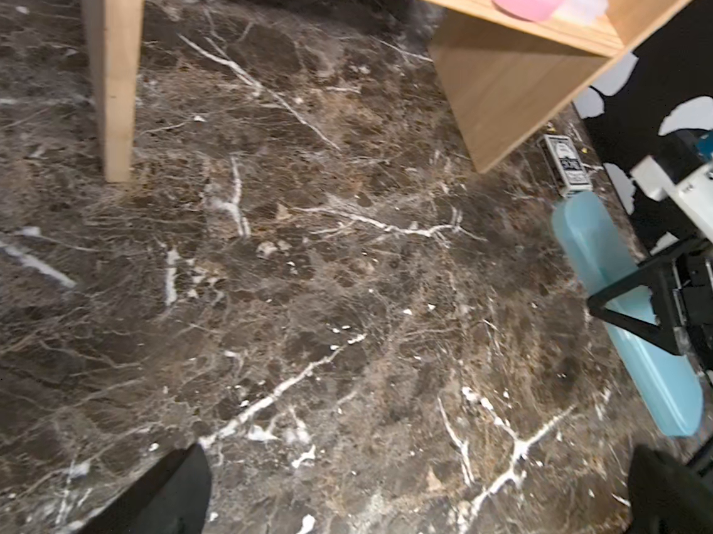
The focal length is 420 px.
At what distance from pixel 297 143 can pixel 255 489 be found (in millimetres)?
269

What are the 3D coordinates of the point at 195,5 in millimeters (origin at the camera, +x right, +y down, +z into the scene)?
(-149, -235, 416)

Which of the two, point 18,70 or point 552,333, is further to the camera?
point 552,333

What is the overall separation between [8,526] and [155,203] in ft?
0.615

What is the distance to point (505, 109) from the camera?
460 mm

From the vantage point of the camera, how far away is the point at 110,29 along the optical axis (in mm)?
215

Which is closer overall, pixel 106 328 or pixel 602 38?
pixel 106 328

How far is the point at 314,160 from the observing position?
411 millimetres

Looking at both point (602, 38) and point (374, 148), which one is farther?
point (374, 148)

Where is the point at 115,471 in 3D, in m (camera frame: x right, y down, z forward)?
(-0.133, 0.107, 0.277)

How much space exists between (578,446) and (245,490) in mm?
327

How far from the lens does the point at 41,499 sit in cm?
26.2

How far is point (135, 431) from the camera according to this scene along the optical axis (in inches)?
11.32

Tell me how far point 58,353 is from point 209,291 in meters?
0.088

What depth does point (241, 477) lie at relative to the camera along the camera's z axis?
300 millimetres

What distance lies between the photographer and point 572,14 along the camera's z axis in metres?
0.294

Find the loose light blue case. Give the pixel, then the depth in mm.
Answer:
[663,373], 315 mm

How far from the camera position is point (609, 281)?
0.322 metres
